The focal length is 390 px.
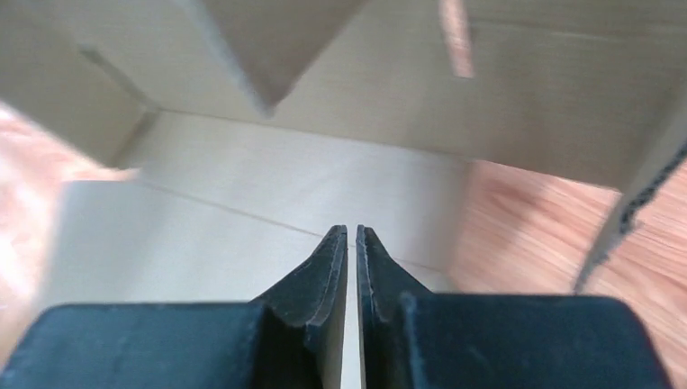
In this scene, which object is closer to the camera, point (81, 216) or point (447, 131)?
point (447, 131)

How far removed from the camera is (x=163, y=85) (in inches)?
11.64

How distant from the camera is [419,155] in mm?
290

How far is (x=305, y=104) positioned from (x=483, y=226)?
0.152 meters

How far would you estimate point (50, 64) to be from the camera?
0.815 feet

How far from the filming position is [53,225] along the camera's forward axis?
1.198ft

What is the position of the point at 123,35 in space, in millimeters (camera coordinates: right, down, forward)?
(-135, -98, 237)

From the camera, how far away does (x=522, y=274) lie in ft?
0.830

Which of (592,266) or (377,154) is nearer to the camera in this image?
(592,266)

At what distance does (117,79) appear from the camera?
0.948 ft

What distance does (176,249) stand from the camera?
1.062 ft

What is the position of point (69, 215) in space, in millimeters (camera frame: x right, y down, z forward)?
(-255, 20, 363)

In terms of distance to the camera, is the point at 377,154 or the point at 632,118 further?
the point at 377,154

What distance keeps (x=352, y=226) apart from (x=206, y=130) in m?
0.160

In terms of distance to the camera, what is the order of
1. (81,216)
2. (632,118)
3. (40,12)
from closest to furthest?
(632,118) < (40,12) < (81,216)

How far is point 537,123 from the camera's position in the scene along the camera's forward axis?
0.208 m

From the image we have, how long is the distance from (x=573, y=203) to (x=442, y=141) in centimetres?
9.7

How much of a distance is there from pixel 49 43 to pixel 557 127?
12.14 inches

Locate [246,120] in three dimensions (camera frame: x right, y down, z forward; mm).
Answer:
(-83, -64, 332)

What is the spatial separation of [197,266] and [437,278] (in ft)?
0.621

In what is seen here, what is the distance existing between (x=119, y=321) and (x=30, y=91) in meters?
0.288

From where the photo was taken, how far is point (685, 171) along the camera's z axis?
242 mm

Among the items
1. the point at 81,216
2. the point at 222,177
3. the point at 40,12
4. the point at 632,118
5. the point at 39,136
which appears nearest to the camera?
the point at 632,118
